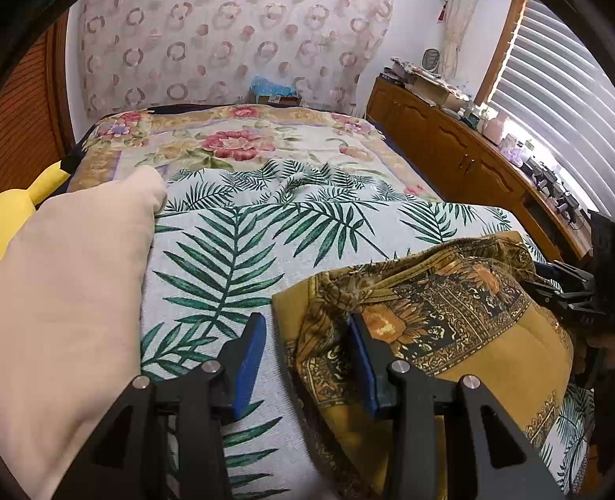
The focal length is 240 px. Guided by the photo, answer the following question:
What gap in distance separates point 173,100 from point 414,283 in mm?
1895

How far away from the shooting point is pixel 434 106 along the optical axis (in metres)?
1.275

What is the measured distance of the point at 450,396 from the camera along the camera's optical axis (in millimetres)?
61

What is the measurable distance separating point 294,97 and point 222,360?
5.880 ft

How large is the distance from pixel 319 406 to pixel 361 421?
2.1cm

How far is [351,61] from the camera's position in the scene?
4.826ft

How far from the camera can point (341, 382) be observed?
100 mm

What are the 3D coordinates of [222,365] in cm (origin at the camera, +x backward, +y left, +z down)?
(-7.4, 3.0, 4.0)

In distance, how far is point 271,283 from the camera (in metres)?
0.144

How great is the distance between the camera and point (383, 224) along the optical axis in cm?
20.4

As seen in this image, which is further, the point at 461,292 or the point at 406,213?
the point at 406,213

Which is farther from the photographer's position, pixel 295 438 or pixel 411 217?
pixel 411 217

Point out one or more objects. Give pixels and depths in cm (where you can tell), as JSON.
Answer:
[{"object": "floral quilt", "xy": [230, 140], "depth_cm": 79.9}, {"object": "wooden cabinet", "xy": [448, 149], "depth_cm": 125.7}, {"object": "palm-leaf blanket", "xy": [230, 248], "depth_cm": 15.3}, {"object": "cream pillow", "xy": [73, 295]}]

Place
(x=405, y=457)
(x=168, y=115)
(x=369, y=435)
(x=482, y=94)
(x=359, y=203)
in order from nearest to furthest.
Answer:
(x=405, y=457)
(x=369, y=435)
(x=359, y=203)
(x=168, y=115)
(x=482, y=94)

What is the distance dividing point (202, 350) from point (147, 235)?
0.240 feet

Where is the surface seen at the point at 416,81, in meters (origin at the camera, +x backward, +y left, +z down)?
(-1.330, -0.792, -1.238)

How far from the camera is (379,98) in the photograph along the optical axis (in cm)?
172.4

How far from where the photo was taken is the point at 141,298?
11.6 centimetres
